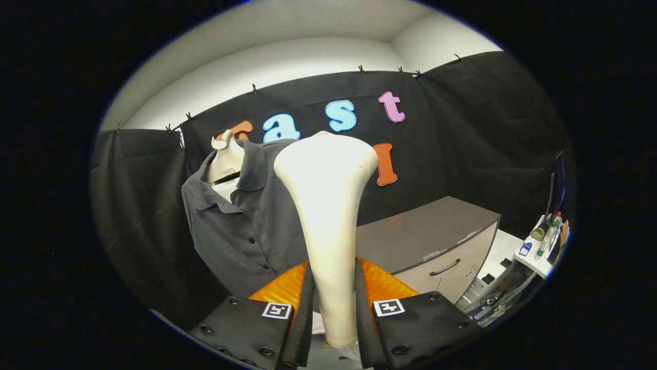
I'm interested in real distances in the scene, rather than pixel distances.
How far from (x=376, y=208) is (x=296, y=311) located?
4.127 ft

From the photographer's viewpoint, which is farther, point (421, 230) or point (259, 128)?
point (259, 128)

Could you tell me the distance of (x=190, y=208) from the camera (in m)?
0.427

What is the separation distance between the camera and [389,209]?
129.0 centimetres

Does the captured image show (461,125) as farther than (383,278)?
Yes

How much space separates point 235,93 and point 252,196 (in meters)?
1.280

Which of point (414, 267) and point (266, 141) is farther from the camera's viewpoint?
point (266, 141)

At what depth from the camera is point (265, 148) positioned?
47.2 centimetres

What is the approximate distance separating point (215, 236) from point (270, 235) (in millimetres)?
203

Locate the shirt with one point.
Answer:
(246, 226)

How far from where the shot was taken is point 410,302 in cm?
6.0

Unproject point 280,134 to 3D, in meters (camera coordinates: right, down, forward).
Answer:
(-0.373, -0.459, 1.087)

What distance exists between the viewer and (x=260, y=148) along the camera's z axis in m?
0.463

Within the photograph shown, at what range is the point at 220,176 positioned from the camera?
44.3 centimetres

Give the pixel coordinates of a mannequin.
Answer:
(226,156)

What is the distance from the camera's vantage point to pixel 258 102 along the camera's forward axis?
1029 millimetres

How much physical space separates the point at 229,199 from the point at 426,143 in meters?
1.456

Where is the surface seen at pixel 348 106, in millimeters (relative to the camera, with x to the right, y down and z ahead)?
(117, -737, 1120)

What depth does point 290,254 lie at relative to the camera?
1.564 ft

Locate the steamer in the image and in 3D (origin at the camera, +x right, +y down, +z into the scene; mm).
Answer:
(329, 205), at (-3, 11, 115)
